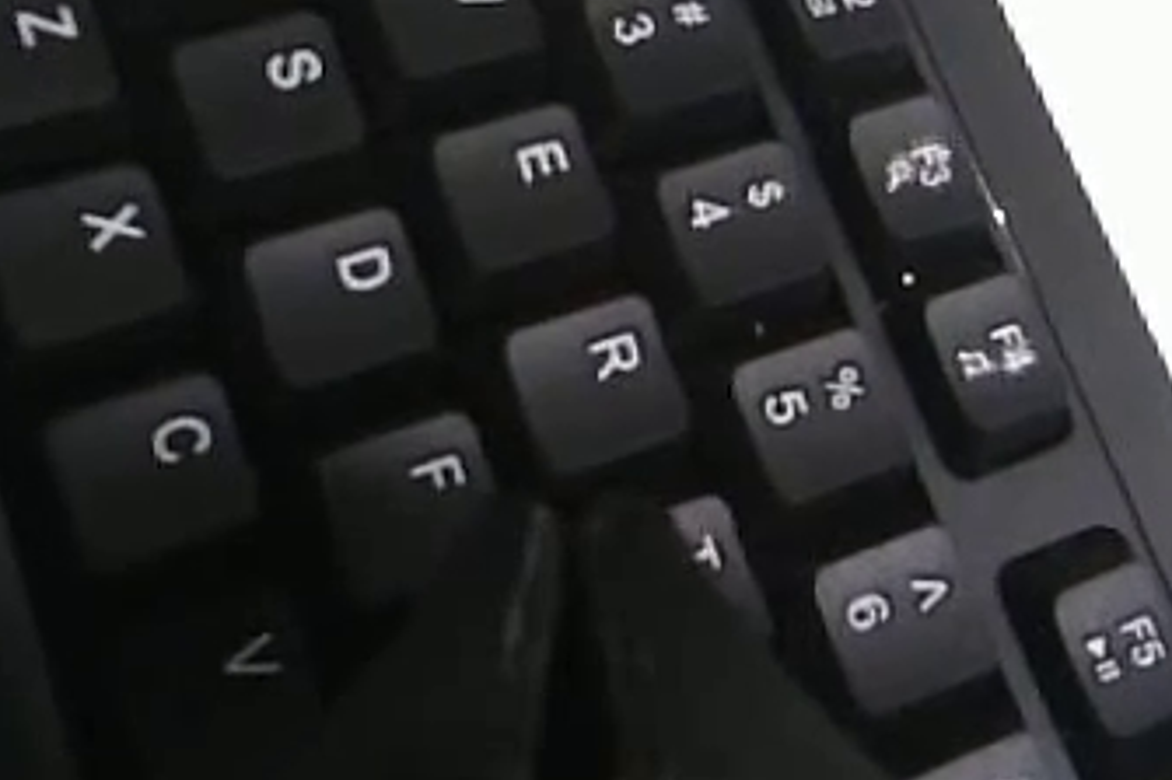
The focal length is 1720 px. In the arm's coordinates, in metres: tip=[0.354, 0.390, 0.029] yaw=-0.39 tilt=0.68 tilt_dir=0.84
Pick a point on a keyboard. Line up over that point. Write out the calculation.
Keyboard: at (173, 36)
Going straight down, the gripper lands at: (478, 712)
Gap right in the image ≈ -0.028 m
Gap up in the image ≈ 0.057 m
Image right, in the arm's axes = (cos(yaw), sin(yaw)) = (cos(-0.39), sin(-0.39)) = (0.925, -0.380)
Image up, in the arm's axes = (-sin(yaw), cos(yaw)) = (0.380, 0.925)
Move = gap right · image right + gap up · image up = -0.028 · (0.925, -0.380) + 0.057 · (0.380, 0.925) = (-0.004, 0.063) m
Target = tip + move = (0.354, 0.390) + (-0.004, 0.063) = (0.350, 0.453) m
Distance to move = √((-0.004)² + 0.063²) = 0.063 m
Already lined up (within 0.02 m)? 0.063 ≥ 0.02, so no
